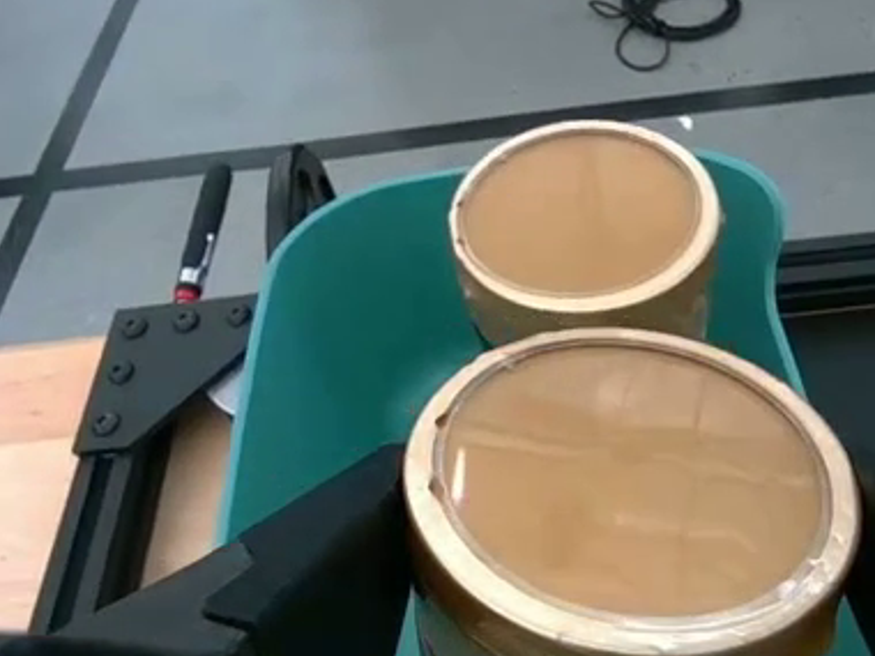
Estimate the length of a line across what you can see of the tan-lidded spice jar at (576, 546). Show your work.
Actual size ≈ 5.0 cm
Endpoints: (413, 546), (855, 546)
Size in pixels = 855 - 413 = 442 px
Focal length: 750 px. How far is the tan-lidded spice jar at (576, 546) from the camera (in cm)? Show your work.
Distance = focal length * actual size / size in pixels = 750 * 5.0 / 442 = 8.5 cm
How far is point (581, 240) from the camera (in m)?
0.162
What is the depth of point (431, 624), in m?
0.089
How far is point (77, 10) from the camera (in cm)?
212.6
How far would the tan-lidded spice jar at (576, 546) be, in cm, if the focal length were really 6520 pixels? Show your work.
Distance = focal length * actual size / size in pixels = 6520 * 5.0 / 442 = 73.8 cm
